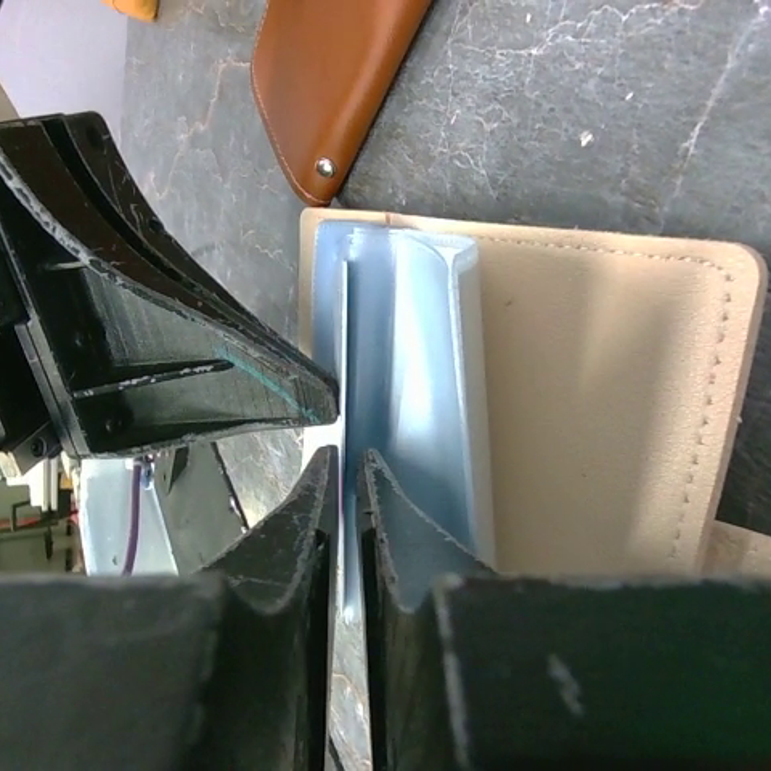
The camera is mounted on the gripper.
In the image, the sideways direction away from the beige card holder at (622,336) for the gripper is left.
If the robot picked up the beige card holder at (622,336), it would carry it to the brown wallet at (326,57) by moving it to the left in the frame.
Toward the beige card holder at (622,336), the brown wallet at (326,57) must move in the image in this vertical direction: down.
Against the brown wallet at (326,57), in depth from the camera, the beige card holder at (622,336) is closer.
